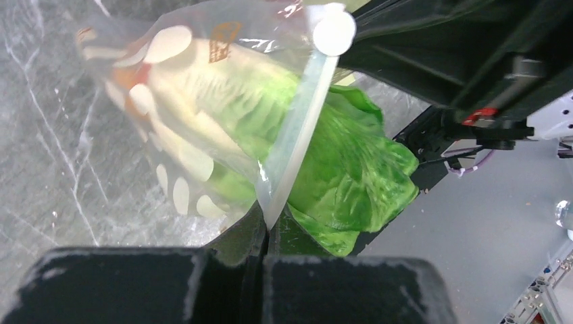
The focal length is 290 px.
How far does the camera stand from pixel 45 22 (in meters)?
0.33

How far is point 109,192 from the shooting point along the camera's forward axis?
1.181 feet

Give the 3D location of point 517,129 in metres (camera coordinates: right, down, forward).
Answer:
(0.314, -0.047, 0.391)

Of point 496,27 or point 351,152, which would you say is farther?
point 351,152

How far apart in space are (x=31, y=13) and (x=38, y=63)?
5.4 centimetres

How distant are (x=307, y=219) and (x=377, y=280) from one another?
0.360 feet

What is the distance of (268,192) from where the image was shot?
11.9 centimetres

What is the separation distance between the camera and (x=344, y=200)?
0.14 metres

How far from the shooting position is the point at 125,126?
1.182ft

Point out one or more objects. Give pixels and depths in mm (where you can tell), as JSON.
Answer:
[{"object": "zipper", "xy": [297, 135], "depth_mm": 119}, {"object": "zip-top bag", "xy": [203, 100]}]

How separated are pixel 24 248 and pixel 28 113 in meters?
0.16

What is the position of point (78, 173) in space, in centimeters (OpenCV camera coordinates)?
(-24.9, 1.2, 34.7)

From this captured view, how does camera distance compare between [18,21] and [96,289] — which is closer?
[96,289]

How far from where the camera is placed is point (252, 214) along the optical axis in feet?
0.36

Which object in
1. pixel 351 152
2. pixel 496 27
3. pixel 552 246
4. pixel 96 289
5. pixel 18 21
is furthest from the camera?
pixel 552 246

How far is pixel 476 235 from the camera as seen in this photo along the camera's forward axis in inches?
23.17

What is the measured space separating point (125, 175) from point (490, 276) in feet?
2.37

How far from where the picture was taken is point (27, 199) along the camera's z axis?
0.33 metres
